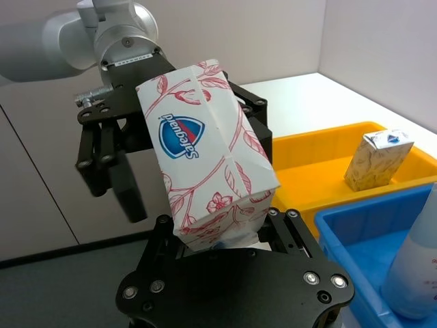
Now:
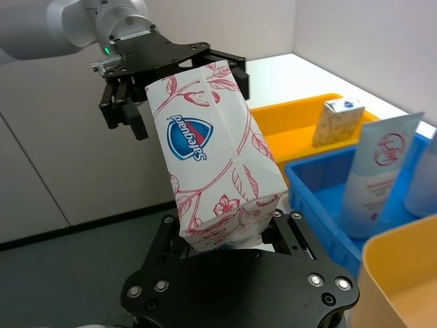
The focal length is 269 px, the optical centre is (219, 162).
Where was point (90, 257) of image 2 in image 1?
[97, 280]
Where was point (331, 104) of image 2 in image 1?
[372, 139]
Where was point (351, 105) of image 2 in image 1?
[397, 140]
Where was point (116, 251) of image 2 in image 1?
[124, 274]
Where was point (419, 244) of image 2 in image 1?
out of view
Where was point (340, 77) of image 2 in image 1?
[372, 100]
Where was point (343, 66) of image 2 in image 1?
[377, 88]
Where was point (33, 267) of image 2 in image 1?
[40, 286]
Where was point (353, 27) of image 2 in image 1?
[389, 46]
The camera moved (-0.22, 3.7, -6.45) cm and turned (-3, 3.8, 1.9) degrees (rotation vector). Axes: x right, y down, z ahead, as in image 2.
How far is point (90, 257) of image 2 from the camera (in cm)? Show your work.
In image 1: (97, 280)
Lens distortion: small
Corrected for the turn = (97, 280) rotated by (3, -3.8, -1.9) degrees = (82, 271)
Disparity in y = 271 - 257 = 14 px
Pixels from centre = 271 - 162 = 109 px
Depth = (focal length * move down - pixels from centre * move ahead) / disparity = (269 * 3.7 - 109 * (-6.45)) / 14 = (995.3 - (-703.05)) / 14 = 1698.35 / 14 = 121.3 cm
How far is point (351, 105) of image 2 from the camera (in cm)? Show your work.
In image 1: (397, 140)
Lens distortion: small
Corrected for the turn = (397, 140) rotated by (3, -3.8, -1.9) degrees = (372, 121)
Disparity in x = 372 - 351 = 21 px
Pixels from centre = 372 - 219 = 153 px
Depth = (focal length * move right - pixels from centre * move ahead) / disparity = (269 * (-0.22) - 153 * (-6.45)) / 21 = (-59.18 - (-986.85)) / 21 = 927.67 / 21 = 44.2 cm
